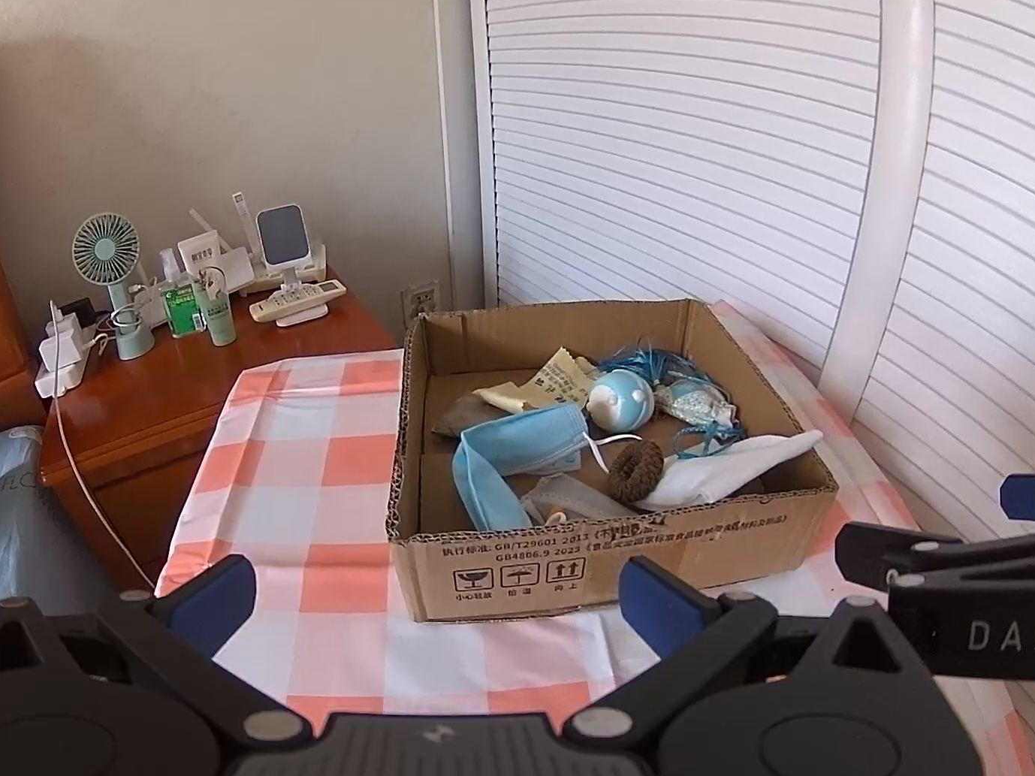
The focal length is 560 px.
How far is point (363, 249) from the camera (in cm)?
102.2
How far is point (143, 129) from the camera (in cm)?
71.9
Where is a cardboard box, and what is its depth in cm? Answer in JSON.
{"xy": [602, 563], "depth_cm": 27.8}
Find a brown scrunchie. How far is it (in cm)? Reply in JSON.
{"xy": [635, 467], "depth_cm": 34.0}
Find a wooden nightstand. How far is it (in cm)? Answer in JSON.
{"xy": [167, 390], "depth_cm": 64.1}
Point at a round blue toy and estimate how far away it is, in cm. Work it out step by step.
Pixel: (620, 400)
Edge pixels: (606, 431), (635, 374)
Size in the image = √((635 - 606)² + (431 - 374)²) = 64 px
True size ≈ 4.6 cm
Distance from the camera = focal length × true size / size in the image = 560 × 4.6 / 64 = 40.2 cm
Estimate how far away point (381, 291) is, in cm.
109.1
